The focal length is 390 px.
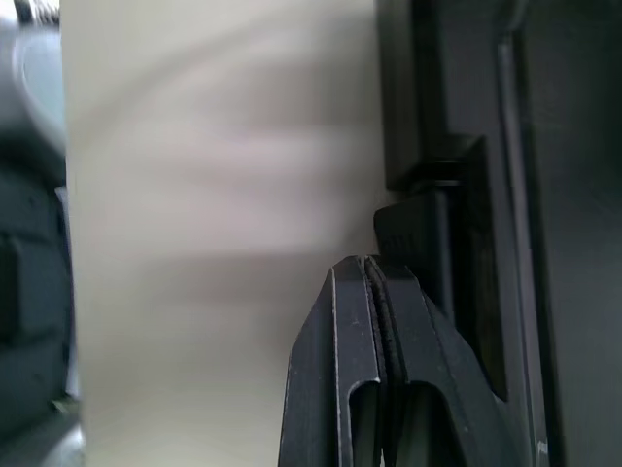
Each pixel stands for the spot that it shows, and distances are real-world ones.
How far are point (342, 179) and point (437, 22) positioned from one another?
0.04 meters

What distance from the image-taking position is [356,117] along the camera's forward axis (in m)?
0.11

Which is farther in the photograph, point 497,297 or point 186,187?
point 186,187

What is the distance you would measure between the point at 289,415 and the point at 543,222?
0.06 meters

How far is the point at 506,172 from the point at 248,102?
6.8 centimetres

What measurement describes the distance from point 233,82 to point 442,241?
7.0cm

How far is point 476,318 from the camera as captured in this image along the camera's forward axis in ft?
0.26

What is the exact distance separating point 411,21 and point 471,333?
0.227 feet

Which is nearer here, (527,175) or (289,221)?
(527,175)

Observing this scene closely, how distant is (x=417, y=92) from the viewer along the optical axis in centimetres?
8.3

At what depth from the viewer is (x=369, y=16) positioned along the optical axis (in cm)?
11.6

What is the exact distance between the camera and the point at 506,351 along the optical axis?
75 millimetres

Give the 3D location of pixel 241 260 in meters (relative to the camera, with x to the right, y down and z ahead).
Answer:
(-0.017, 0.007, 0.104)

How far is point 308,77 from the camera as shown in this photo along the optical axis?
0.355ft

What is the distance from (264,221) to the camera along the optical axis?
0.10m

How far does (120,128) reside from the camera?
0.10 meters

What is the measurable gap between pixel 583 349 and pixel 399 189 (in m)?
0.05

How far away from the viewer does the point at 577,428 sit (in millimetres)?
76

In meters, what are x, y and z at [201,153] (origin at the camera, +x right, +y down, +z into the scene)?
(-0.029, -0.022, 0.105)

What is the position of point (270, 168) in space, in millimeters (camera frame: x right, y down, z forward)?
(-10, -18, 106)

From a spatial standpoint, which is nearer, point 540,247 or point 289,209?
point 540,247
